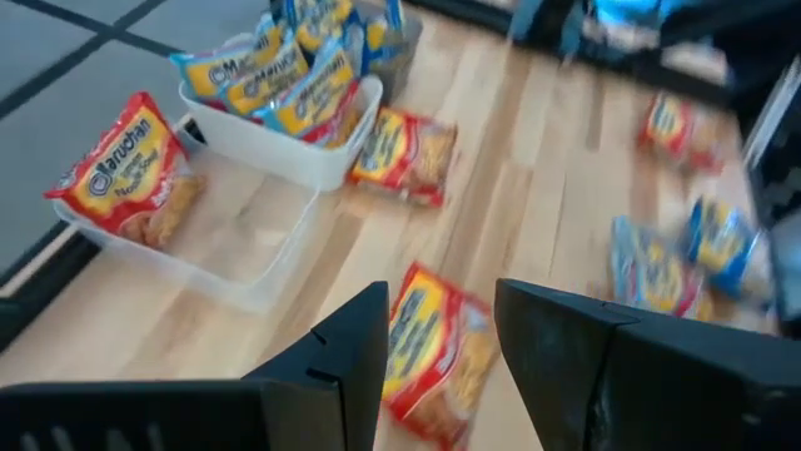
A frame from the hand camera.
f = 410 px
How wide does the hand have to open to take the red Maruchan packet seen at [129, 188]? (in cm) about 10.0 centimetres
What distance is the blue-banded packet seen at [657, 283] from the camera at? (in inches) about 16.4 inches
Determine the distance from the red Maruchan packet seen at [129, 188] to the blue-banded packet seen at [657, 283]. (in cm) about 51.8 centimetres
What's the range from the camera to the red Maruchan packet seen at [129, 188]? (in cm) about 35.7 centimetres
